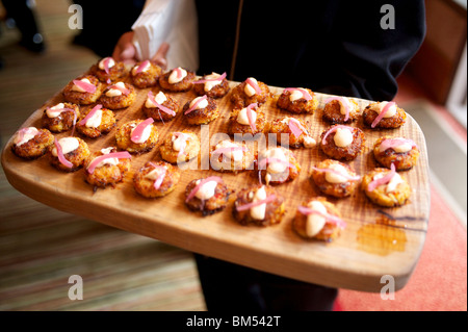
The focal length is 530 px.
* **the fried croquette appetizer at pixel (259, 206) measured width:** 44 mm
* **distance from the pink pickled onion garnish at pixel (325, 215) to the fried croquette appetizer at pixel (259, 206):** 55 mm
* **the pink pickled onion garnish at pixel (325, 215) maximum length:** 42 mm
